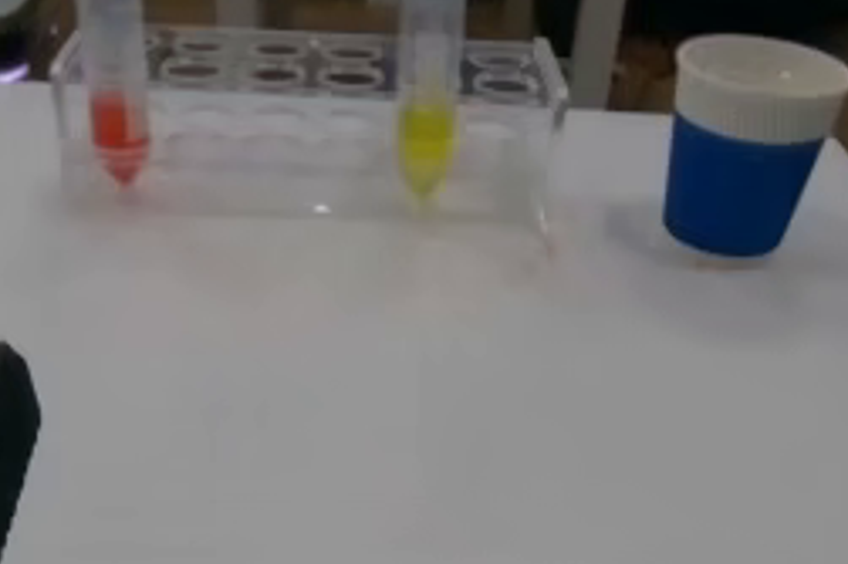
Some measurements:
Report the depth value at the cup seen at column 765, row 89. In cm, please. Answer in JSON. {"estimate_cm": 47.3}
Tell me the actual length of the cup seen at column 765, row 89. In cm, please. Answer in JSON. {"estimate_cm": 10.1}
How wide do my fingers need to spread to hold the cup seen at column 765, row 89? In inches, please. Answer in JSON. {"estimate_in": 2.5}
